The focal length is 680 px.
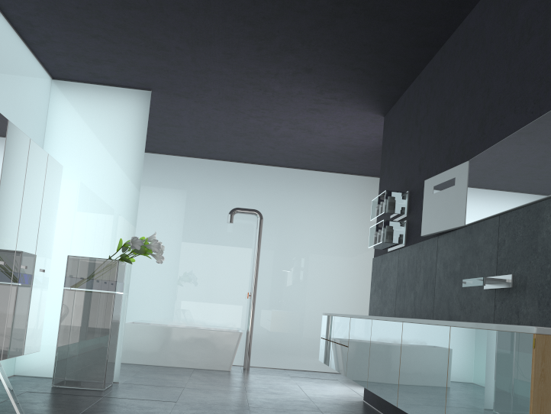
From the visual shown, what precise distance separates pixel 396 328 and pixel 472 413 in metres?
1.48

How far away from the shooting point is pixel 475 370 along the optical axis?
290 centimetres

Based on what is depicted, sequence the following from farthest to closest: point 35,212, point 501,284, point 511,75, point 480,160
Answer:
point 35,212 → point 480,160 → point 511,75 → point 501,284

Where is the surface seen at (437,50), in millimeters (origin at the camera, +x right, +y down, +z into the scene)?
(1628, -1572, 6801)

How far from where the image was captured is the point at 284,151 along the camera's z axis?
11.7 m

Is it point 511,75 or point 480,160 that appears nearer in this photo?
point 511,75

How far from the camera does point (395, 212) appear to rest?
7.37 metres

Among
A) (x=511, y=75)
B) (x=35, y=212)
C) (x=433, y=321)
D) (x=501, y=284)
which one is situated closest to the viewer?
(x=433, y=321)

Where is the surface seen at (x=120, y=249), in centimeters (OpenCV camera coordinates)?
(-178, 49, 784)

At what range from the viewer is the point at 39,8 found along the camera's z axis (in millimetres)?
6831

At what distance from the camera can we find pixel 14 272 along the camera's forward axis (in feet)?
22.3

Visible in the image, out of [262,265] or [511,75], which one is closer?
[511,75]

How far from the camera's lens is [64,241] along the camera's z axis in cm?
867

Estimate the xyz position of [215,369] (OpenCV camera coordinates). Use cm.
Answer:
(-99, 269, 1115)

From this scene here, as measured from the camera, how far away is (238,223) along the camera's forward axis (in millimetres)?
12712

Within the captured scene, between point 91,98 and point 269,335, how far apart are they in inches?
221

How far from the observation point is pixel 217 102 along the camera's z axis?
30.5 ft

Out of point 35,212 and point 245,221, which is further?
point 245,221

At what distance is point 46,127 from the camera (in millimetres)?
8869

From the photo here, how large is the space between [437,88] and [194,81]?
3.19 meters

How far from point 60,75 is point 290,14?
12.4 feet

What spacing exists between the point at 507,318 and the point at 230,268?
8563mm

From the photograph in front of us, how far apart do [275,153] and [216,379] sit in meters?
4.12
